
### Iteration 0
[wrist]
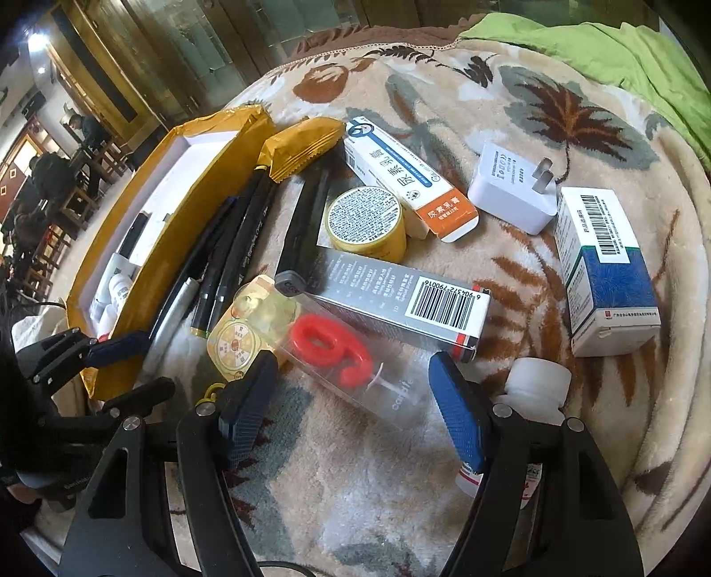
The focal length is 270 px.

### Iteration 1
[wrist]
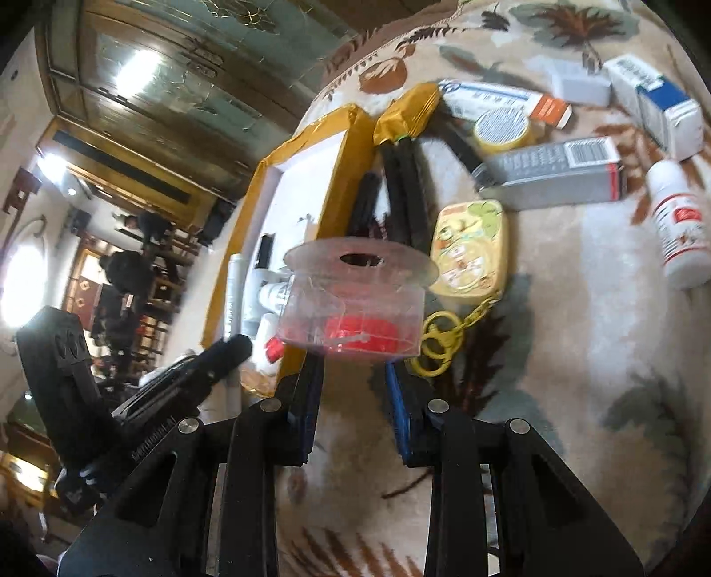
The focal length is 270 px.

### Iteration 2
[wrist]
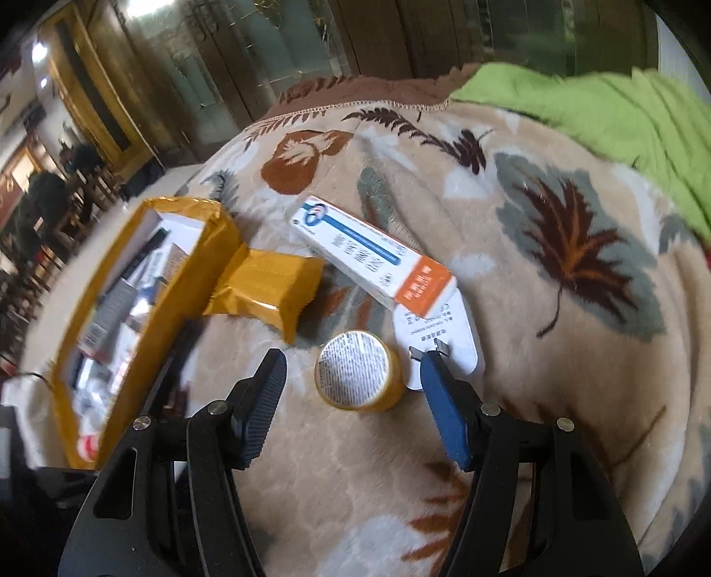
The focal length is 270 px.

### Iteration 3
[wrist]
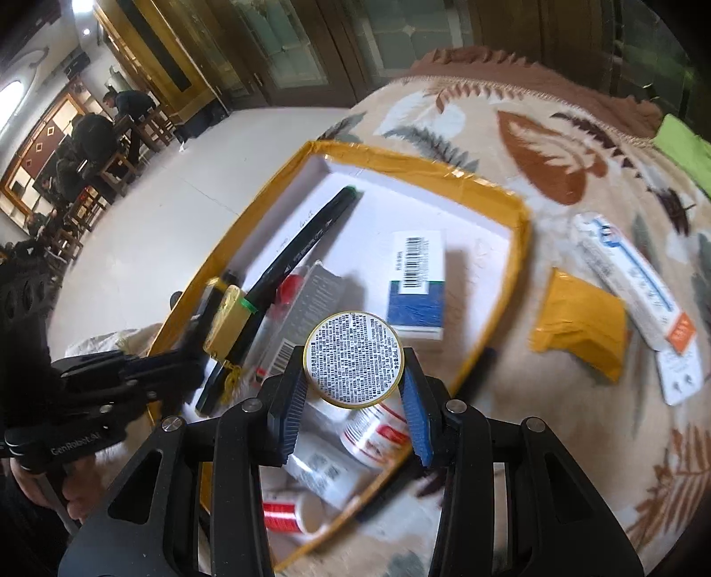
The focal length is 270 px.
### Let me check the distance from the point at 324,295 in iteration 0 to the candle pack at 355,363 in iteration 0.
Roughly 3.5 cm

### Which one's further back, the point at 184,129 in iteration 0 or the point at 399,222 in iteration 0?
The point at 184,129 in iteration 0

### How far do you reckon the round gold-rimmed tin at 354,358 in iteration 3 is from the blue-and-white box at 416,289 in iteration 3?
Roughly 7.2 cm

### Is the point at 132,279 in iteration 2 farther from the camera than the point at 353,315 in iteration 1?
Yes

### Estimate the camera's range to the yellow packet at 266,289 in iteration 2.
Roughly 16.5 cm

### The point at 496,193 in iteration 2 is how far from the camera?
Roughly 19.0 cm

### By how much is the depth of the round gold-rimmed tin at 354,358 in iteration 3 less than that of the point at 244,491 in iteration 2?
2.2 cm

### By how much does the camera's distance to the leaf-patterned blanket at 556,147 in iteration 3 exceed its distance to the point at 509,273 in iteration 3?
Roughly 3.7 cm

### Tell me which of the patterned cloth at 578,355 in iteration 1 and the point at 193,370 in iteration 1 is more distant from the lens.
The point at 193,370 in iteration 1

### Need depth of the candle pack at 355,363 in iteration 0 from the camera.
Roughly 12.4 cm

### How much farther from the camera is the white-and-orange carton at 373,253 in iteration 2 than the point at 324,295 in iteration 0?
3.2 cm

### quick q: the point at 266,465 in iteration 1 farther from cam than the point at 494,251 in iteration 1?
No

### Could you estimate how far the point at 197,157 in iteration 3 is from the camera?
Roughly 165.3 cm

